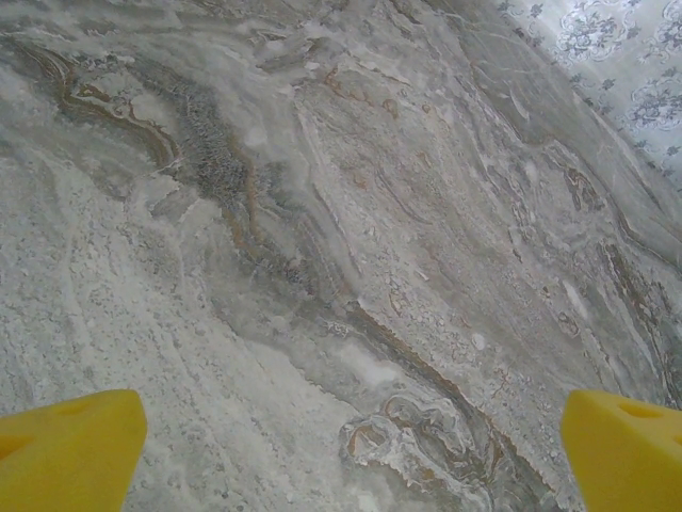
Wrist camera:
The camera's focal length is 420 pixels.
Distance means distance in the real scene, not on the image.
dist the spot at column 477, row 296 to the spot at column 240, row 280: 6.0in.
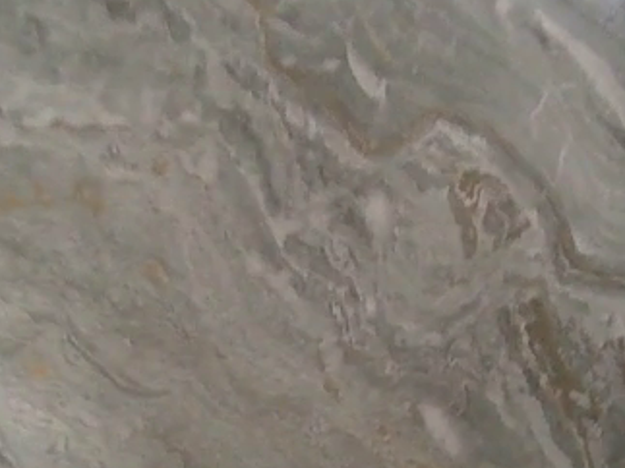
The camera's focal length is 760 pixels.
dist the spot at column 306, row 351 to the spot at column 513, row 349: 4.8in.
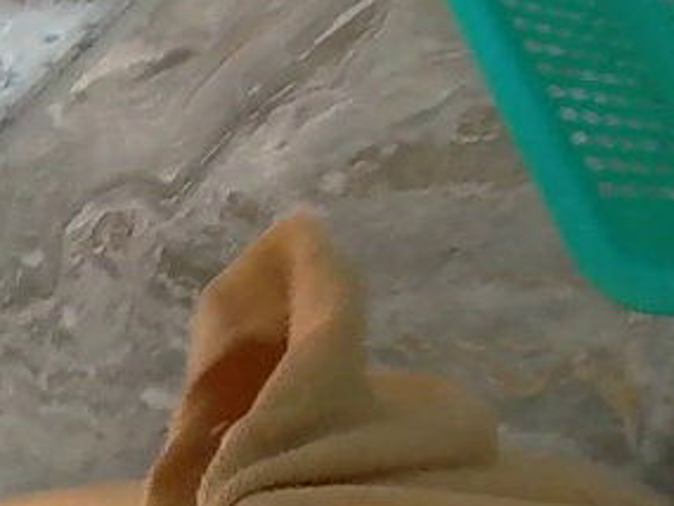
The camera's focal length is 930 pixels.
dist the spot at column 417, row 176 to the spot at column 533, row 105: 6.1in.
